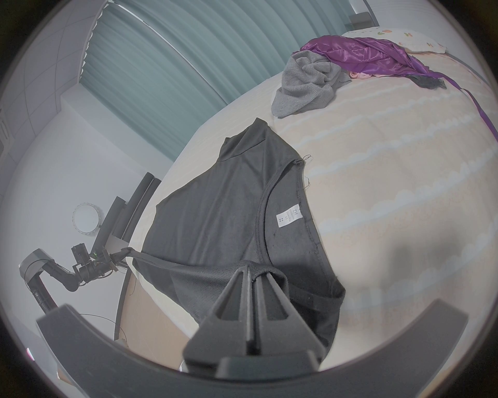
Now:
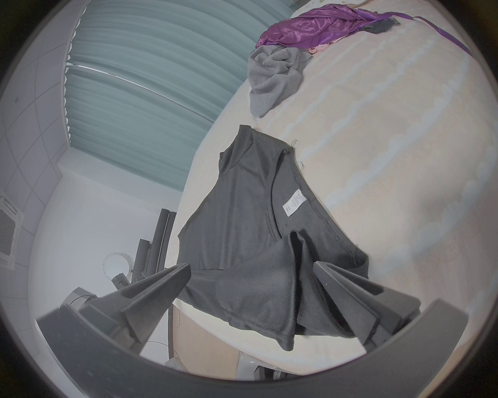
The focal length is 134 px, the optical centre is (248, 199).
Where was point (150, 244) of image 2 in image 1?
[125, 204]
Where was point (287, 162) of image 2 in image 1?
[294, 174]
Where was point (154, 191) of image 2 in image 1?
[145, 152]
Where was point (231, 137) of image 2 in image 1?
[242, 126]
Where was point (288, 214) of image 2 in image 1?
[279, 225]
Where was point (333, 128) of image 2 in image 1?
[349, 158]
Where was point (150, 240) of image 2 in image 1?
[126, 200]
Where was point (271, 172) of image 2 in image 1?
[275, 177]
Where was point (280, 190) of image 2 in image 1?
[278, 198]
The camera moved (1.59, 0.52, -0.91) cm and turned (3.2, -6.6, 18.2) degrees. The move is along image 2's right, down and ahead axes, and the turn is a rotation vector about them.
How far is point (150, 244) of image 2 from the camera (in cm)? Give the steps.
Match in image 1: (125, 204)
Lens distortion: too large to triangulate
Depth by eye ≈ 186.7 cm
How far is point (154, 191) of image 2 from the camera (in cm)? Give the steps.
Match in image 1: (145, 152)
Lens distortion: too large to triangulate
Depth by eye ≈ 221.6 cm
